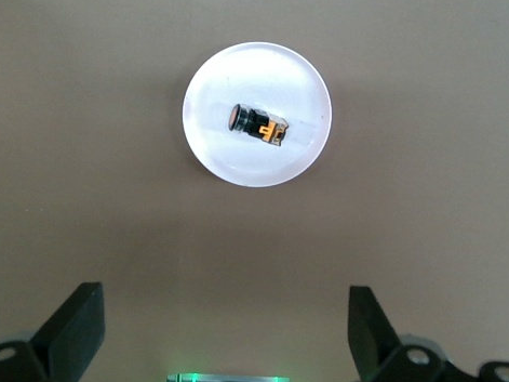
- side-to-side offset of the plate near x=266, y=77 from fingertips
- right 25 millimeters
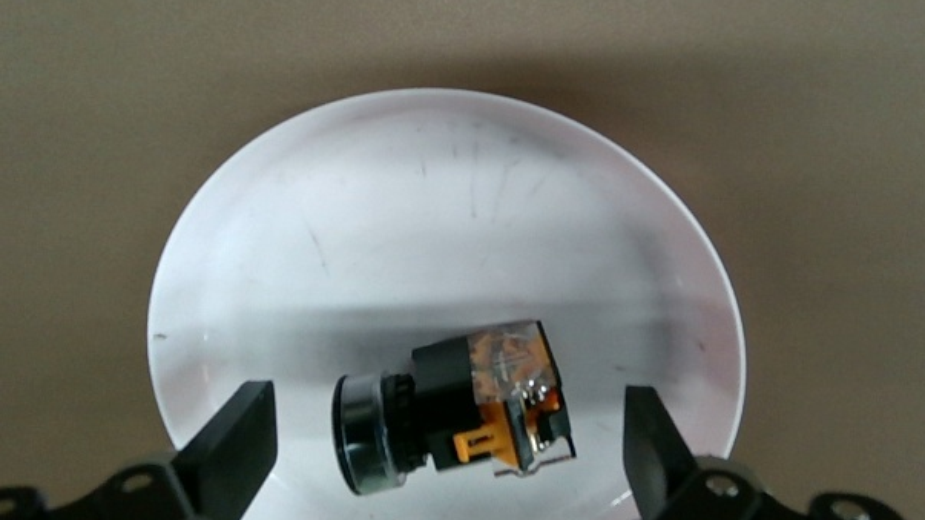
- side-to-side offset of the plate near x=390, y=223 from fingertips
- left 22 millimeters
